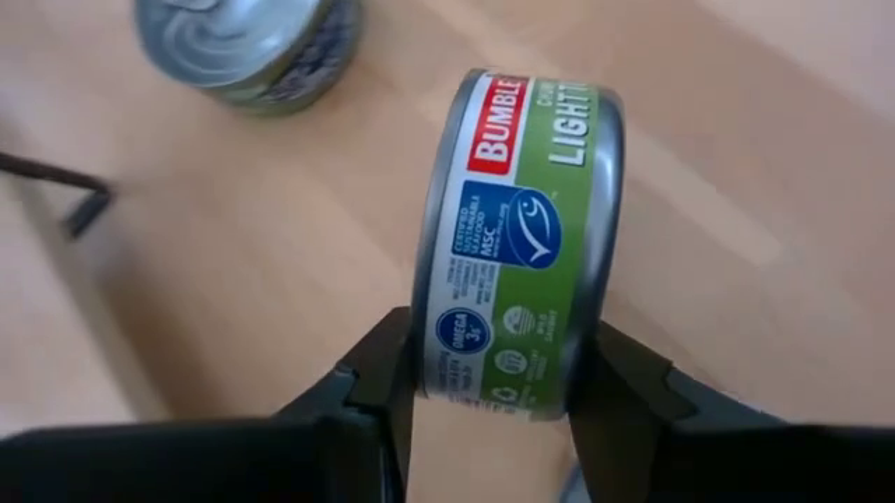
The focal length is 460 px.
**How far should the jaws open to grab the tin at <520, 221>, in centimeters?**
3.5cm.

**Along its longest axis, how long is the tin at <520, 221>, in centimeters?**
7.0cm.

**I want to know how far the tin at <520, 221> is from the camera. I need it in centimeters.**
8.2cm.

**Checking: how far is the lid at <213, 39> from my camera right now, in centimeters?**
17.6cm.

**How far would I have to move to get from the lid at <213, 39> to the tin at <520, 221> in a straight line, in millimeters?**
159mm.

